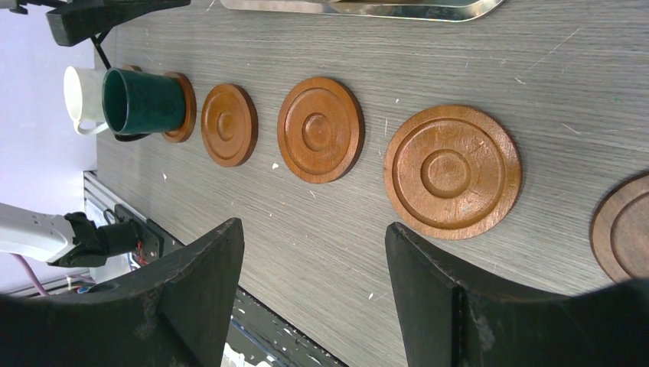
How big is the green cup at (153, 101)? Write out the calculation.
True size ≈ 11.8 cm
Opposite edges: (102, 101), (184, 101)
Size in the image = 184 - 102 = 82 px
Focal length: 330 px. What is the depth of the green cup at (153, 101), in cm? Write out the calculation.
Depth = focal length * true size / size in the image = 330 * 11.8 / 82 = 47.5 cm
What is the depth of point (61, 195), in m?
0.819
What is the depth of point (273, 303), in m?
0.439
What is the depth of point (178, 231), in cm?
57.5
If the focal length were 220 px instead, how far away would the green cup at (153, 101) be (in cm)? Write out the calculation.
Depth = focal length * true size / size in the image = 220 * 11.8 / 82 = 31.7 cm
